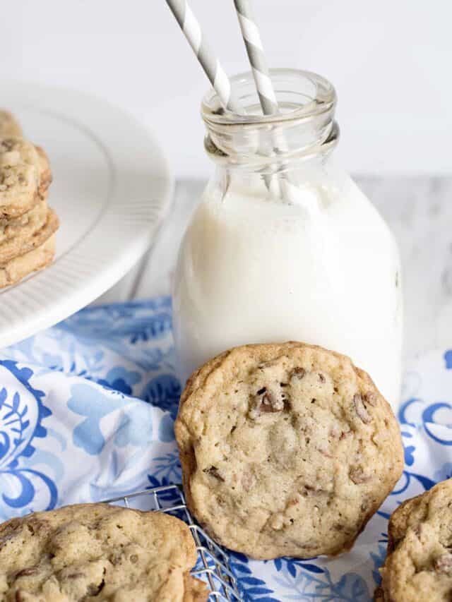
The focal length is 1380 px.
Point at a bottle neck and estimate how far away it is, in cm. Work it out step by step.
Pixel: (274, 131)
Edge pixels: (205, 142), (335, 107)
Apparent span = sqrt((335 - 205)^2 + (142 - 107)^2) = 135 px
True span: about 4.2 cm
Distance = focal length * true span / apparent span = 1380 * 4.2 / 135 = 42.9 cm
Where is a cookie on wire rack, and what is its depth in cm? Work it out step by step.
Pixel: (285, 450)
Edge pixels: (181, 404), (387, 495)
Apparent span = sqrt((387 - 181)^2 + (495 - 404)^2) = 225 px
True span: about 7.1 cm
Distance = focal length * true span / apparent span = 1380 * 7.1 / 225 = 43.5 cm
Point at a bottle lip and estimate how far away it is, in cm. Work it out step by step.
Pixel: (287, 92)
Edge pixels: (201, 109), (334, 91)
Apparent span = sqrt((334 - 201)^2 + (109 - 91)^2) = 134 px
True span: about 4.3 cm
Distance = focal length * true span / apparent span = 1380 * 4.3 / 134 = 44.3 cm
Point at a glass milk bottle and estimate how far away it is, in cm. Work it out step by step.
Pixel: (287, 238)
Edge pixels: (247, 75), (394, 405)
Apparent span = sqrt((394 - 247)^2 + (405 - 75)^2) = 361 px
True span: about 11.6 cm
Distance = focal length * true span / apparent span = 1380 * 11.6 / 361 = 44.3 cm
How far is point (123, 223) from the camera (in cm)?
49.8
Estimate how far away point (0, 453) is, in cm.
47.0
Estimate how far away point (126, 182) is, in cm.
52.5
